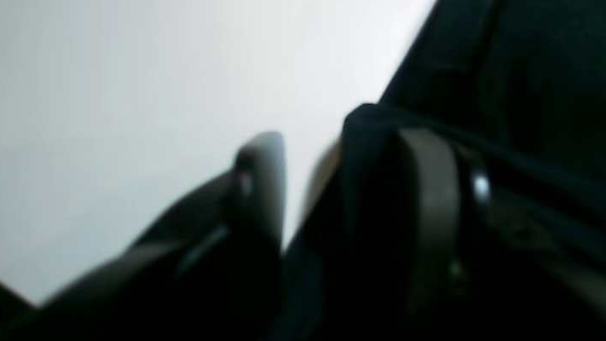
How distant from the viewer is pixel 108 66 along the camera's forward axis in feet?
0.457

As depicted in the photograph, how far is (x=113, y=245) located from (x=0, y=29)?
0.071m

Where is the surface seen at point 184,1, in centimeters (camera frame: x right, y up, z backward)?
(-3.4, 5.0, -14.3)

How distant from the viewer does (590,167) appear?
5.17 inches

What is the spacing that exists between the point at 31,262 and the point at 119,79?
0.055 meters

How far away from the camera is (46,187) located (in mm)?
133

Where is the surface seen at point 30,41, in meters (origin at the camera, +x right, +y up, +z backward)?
(-0.077, 0.037, -0.141)

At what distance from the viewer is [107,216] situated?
13.1cm

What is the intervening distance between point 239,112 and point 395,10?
0.190 feet

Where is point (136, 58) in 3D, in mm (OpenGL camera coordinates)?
(-47, 32, -140)

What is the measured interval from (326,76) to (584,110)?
7.9 cm

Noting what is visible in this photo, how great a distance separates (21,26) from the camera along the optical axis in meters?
0.142

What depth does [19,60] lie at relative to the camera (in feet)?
0.459

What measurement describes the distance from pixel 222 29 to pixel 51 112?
0.175ft

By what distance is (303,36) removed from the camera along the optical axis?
141mm

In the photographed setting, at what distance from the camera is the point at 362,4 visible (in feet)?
0.474

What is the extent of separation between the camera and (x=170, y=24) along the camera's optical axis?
14.1 cm

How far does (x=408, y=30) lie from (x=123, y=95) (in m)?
0.087
